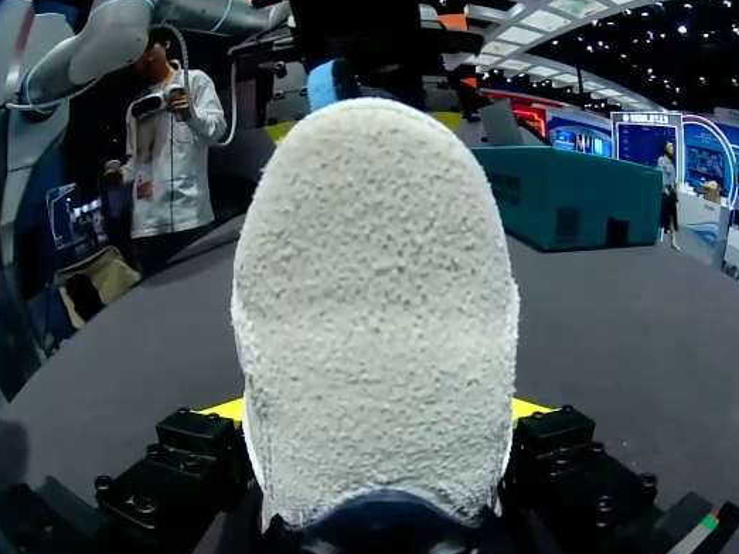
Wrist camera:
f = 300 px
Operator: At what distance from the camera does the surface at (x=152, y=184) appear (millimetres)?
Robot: 901
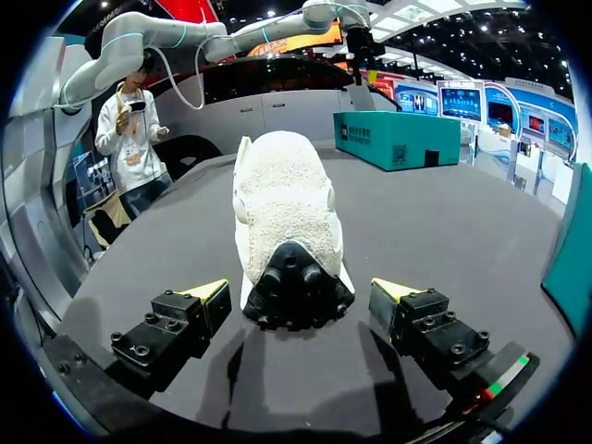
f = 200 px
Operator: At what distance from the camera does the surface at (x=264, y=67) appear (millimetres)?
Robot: 2061
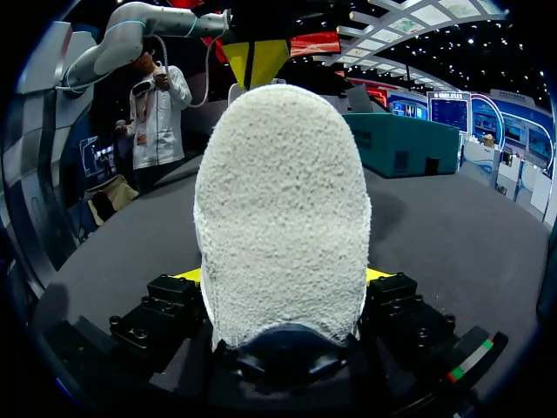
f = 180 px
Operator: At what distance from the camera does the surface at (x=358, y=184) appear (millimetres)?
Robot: 65
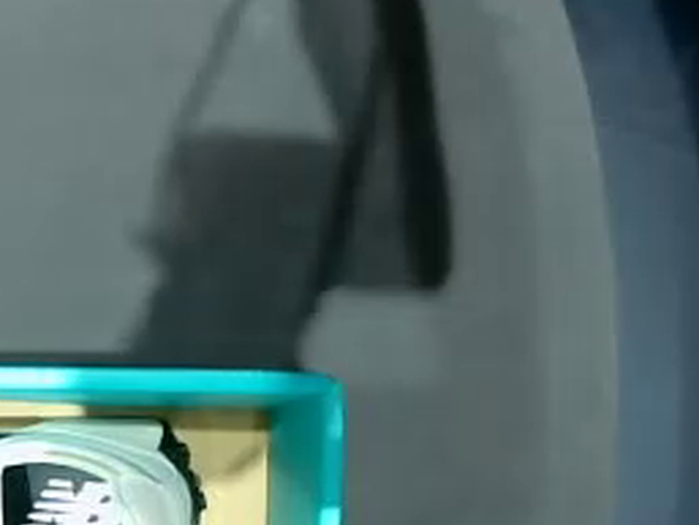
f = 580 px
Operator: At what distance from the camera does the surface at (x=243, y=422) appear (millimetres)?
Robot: 338
